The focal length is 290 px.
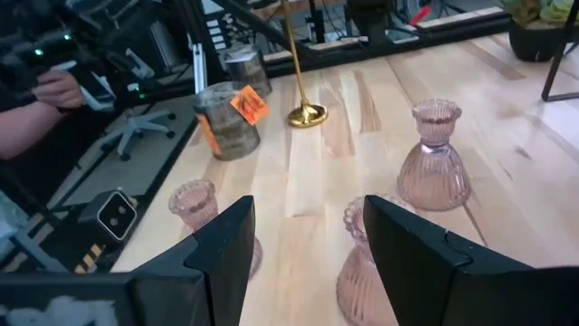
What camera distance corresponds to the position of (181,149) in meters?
0.493

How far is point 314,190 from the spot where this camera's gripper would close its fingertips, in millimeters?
231

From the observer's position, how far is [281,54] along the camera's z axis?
0.768 meters

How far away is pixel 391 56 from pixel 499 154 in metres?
0.358

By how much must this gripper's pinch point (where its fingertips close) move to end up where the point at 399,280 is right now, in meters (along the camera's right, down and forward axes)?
(0.021, 0.015, -0.027)

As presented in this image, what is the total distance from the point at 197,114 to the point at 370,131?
240 millimetres

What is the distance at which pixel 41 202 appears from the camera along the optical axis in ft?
7.089

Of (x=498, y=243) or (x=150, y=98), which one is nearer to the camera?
(x=498, y=243)

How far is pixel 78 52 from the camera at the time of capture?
2.016 feet

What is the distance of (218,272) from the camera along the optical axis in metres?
0.063

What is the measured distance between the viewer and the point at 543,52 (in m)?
0.437

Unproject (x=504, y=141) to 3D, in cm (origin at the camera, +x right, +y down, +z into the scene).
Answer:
(24.5, -2.2, 33.0)

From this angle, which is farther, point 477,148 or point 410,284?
point 477,148

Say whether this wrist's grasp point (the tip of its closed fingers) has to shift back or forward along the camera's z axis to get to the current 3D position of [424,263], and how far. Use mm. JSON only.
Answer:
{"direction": "back", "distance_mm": 39}

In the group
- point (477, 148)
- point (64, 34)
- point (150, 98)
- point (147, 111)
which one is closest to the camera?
point (477, 148)

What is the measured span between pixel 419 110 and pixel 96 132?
10.825 ft

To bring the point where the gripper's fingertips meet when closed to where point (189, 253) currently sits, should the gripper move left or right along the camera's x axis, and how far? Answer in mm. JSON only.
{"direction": "left", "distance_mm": 32}

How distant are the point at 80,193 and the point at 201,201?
2413mm

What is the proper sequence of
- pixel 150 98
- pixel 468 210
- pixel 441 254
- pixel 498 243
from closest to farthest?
pixel 441 254 → pixel 498 243 → pixel 468 210 → pixel 150 98

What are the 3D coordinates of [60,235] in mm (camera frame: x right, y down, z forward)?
(-1398, 460, 1791)

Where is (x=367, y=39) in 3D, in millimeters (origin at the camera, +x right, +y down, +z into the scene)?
(172, -261, 630)

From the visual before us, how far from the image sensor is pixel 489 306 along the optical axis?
0.052 meters

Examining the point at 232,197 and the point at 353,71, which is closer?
the point at 232,197

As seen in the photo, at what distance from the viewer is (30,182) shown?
6.968ft

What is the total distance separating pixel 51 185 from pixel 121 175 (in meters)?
0.603

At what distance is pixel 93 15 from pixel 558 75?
0.854 meters

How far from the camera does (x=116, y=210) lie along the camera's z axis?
0.332 metres
